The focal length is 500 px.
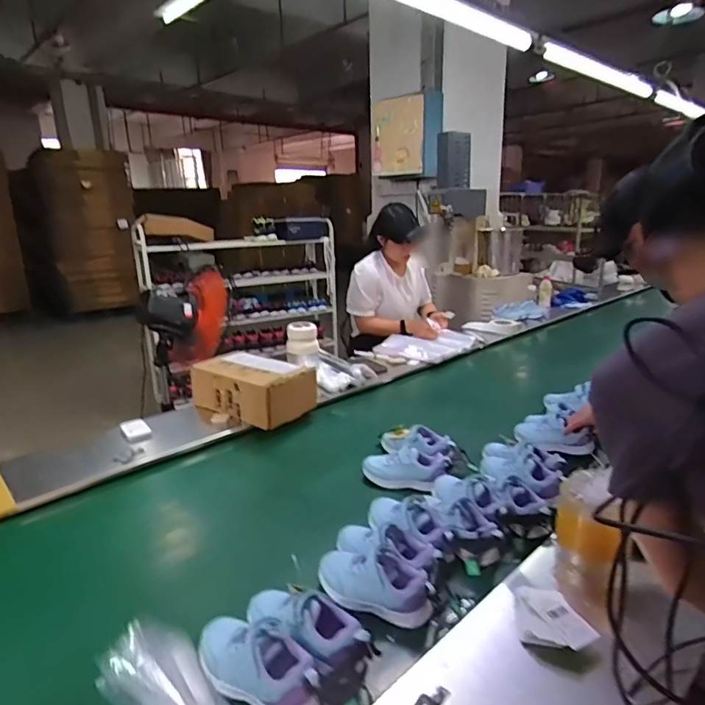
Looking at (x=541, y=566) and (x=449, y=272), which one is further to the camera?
(x=449, y=272)

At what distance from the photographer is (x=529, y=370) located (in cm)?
275.5

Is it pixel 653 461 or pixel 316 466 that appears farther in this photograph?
pixel 316 466

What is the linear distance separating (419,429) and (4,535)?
2.800 feet

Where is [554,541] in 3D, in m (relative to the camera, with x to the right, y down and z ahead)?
(0.348, 0.326, 0.857)

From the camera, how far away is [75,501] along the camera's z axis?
1018 mm

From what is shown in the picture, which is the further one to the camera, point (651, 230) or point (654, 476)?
point (651, 230)

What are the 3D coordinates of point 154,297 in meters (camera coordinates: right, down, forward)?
(-0.718, -0.199, 1.810)

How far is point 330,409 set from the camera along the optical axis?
147.2 centimetres

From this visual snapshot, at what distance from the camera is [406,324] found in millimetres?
2142

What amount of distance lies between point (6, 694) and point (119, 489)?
14.57 inches

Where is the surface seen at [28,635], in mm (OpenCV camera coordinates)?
(-587, 513, 902)

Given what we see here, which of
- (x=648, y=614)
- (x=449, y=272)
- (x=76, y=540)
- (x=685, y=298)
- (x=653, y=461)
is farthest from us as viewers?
(x=449, y=272)

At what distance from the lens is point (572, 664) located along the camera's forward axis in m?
0.608

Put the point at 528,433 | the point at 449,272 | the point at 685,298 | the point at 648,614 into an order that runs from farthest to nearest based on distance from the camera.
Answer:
1. the point at 449,272
2. the point at 528,433
3. the point at 685,298
4. the point at 648,614

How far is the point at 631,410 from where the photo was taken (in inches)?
18.83

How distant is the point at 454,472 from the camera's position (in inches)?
41.66

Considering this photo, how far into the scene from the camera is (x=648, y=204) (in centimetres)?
67.3

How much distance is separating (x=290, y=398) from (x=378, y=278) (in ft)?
3.177

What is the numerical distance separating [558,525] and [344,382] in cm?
83.8

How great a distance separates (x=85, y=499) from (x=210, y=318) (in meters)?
1.021

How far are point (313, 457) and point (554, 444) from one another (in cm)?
57.5

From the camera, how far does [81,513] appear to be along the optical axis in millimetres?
1003
